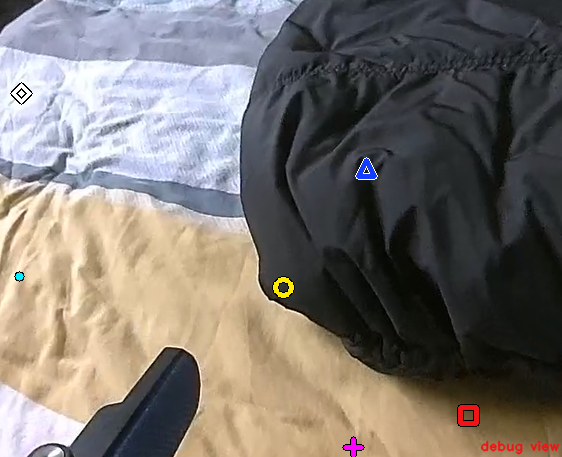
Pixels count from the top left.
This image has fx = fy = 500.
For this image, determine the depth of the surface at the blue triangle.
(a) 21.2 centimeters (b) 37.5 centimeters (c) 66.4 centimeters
a
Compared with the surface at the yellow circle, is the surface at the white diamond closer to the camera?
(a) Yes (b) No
b
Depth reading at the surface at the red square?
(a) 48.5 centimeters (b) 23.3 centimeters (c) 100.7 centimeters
b
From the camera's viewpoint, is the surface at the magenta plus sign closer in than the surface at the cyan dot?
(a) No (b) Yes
b
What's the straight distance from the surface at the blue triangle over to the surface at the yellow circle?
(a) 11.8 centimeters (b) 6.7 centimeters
b
